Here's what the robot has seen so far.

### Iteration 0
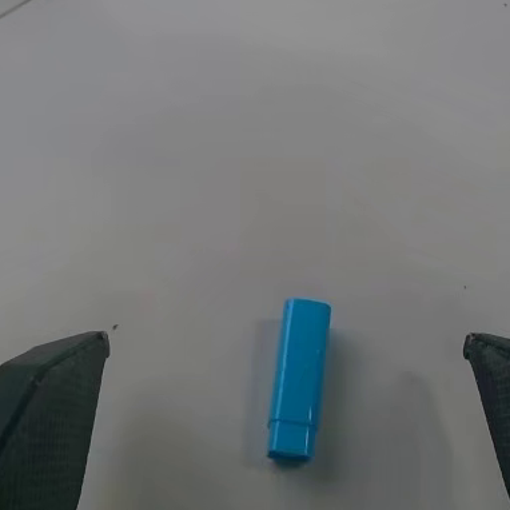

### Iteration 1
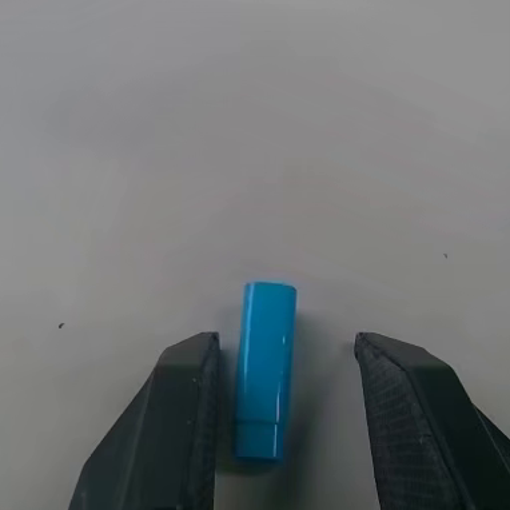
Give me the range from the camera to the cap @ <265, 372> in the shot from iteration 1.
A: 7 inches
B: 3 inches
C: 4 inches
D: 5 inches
C
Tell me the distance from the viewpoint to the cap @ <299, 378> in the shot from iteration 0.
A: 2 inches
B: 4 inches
B
